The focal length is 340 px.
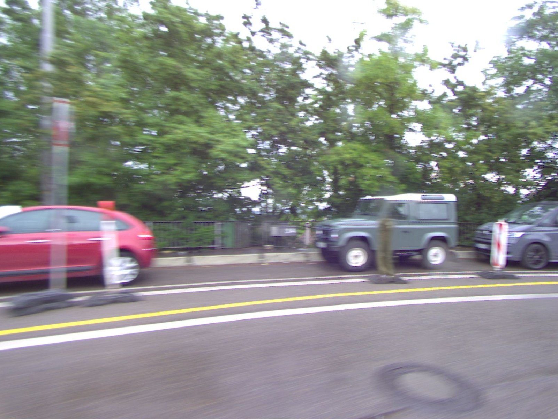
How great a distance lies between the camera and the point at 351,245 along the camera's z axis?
860 centimetres

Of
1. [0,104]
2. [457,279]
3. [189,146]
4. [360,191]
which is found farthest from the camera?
[360,191]

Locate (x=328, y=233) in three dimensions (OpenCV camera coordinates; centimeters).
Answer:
(130, 61, 905)

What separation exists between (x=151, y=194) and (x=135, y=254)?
16.9 ft

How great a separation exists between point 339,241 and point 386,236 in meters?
1.37

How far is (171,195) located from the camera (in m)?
11.7

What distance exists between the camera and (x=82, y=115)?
934cm

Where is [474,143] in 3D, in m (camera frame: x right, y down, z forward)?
(8.28, -2.69, 14.52)

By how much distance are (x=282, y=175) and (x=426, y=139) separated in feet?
18.2

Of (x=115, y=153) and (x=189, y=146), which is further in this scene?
(x=189, y=146)

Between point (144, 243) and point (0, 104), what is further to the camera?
point (0, 104)

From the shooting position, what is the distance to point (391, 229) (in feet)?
29.4

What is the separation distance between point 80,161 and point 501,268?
491 inches

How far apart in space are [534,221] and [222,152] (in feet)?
30.0

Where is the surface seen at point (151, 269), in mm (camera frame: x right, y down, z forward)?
(-3107, 1389, 8358)

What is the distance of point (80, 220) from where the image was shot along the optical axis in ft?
20.6

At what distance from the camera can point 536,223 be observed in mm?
9449

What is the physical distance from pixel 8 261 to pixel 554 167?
69.3 feet

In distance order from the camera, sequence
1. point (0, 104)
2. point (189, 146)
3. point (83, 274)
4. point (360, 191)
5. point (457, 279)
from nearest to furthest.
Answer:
point (83, 274), point (457, 279), point (0, 104), point (189, 146), point (360, 191)

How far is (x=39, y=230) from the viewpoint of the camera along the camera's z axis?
19.6ft

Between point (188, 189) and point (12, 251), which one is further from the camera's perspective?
point (188, 189)

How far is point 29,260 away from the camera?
5.87 meters

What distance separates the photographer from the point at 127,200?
10679mm
